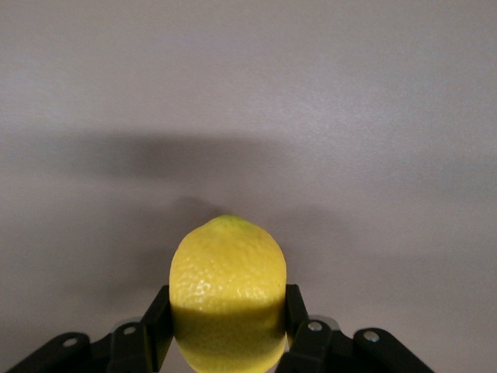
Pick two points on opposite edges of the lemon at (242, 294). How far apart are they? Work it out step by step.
Physical size ≈ 5.1 cm
Edge pixels: (170, 294), (284, 294)
Size in the image = 284 - 170 = 114 px
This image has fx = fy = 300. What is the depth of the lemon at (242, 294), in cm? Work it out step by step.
Distance from the camera = focal length × physical size / size in the image = 300 × 5.1 / 114 = 13.4 cm
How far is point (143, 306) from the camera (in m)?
0.22
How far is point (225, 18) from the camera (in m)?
0.19
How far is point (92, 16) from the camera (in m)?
0.19
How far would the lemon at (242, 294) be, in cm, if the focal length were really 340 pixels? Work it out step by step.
Distance from the camera = focal length × physical size / size in the image = 340 × 5.1 / 114 = 15.2 cm
